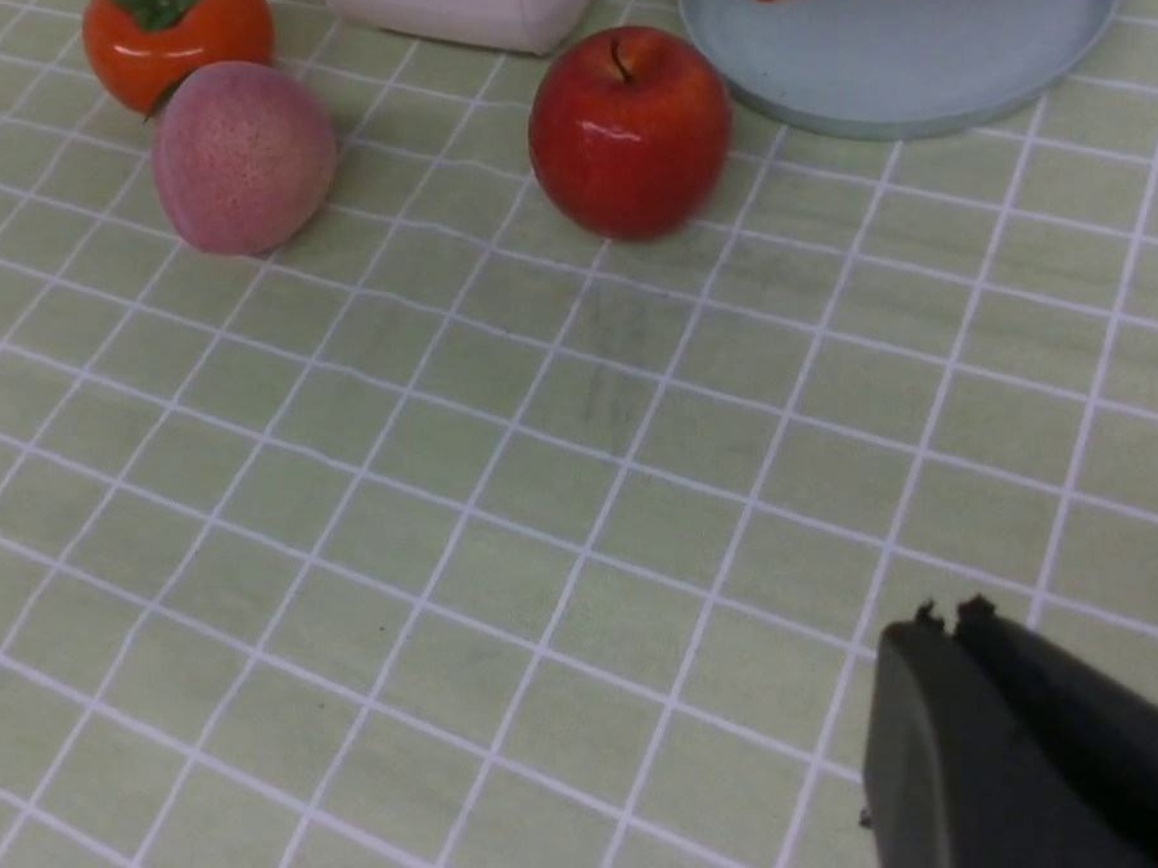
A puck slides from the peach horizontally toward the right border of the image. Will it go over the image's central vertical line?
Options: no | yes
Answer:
yes
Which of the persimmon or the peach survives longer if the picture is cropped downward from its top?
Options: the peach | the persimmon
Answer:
the peach
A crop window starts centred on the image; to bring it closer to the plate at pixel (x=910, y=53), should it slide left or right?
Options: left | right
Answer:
right
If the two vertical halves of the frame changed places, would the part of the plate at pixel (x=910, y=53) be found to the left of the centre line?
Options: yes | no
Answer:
yes
